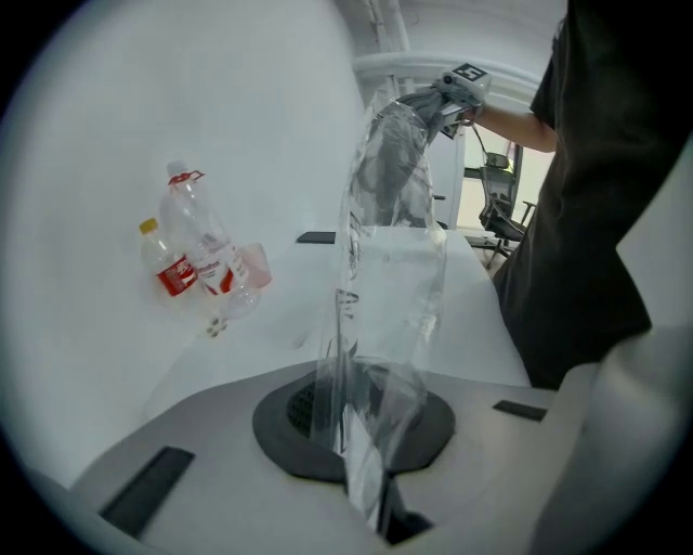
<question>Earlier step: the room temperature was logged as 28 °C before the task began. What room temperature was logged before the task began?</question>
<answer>The room temperature was logged as 28 °C.</answer>
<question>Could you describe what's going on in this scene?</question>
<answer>A wide, fisheye view shows a white work surface in a bright room, with empty bottles lying off to the left. Someone in dark clothes stands at the right, and a clear plastic bag is stretched up through the middle. An office chair can be seen in the background.</answer>
<question>Could you estimate how far the spot at pixel column 484, row 216 is from the camera?</question>
<answer>It's 154.7 centimetres away.</answer>
<question>Measure the white counter @ column 475, row 314 to the spot at pixel column 336, row 154, straight line.</question>
<answer>That's roughly 99.2 centimetres.</answer>
<question>Please verify whether the lens is less than 40 centimetres from the white counter @ column 475, row 314. Answer yes or no.</question>
<answer>Yes</answer>
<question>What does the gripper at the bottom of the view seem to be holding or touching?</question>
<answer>A clear plastic bag</answer>
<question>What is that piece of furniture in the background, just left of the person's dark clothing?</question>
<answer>An office chair</answer>
